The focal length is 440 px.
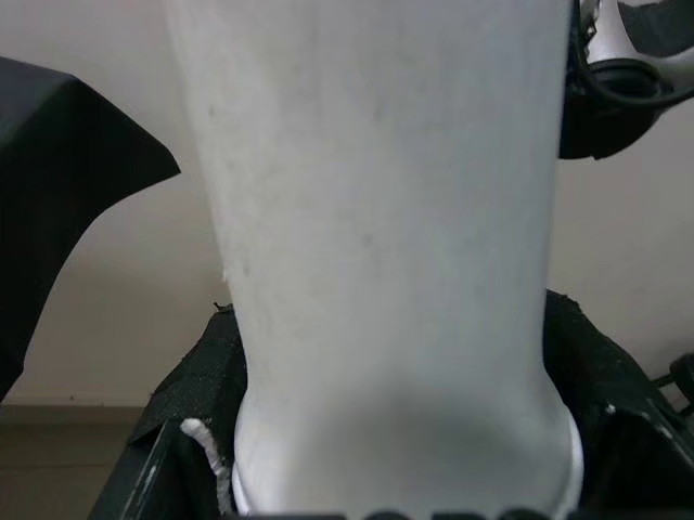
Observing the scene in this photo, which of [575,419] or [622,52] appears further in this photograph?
[622,52]

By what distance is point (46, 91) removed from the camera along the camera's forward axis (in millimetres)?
276

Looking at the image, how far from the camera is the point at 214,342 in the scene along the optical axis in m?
0.074

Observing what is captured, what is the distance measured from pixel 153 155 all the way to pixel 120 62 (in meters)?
0.092

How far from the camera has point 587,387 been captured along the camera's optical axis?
0.215 feet

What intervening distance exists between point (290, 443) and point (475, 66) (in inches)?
2.11

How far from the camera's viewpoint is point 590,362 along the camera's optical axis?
0.068 metres

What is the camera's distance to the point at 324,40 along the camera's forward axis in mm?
48

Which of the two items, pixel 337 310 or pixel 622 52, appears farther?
pixel 622 52

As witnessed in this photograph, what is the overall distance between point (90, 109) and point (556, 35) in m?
0.345

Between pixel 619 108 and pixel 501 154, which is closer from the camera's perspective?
pixel 501 154

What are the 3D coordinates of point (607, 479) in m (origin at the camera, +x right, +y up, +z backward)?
(0.037, -0.031, -0.063)

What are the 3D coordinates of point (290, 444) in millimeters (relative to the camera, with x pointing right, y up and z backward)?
(-8, -25, -61)

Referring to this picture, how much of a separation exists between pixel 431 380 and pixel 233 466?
3.2 centimetres

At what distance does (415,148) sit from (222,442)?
1.92 inches

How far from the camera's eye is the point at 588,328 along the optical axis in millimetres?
74

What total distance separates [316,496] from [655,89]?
0.276m

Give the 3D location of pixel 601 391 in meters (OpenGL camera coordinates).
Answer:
(0.036, -0.019, -0.063)

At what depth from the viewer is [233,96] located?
53 millimetres

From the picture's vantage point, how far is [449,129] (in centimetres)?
5.2

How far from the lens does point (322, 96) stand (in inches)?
1.99
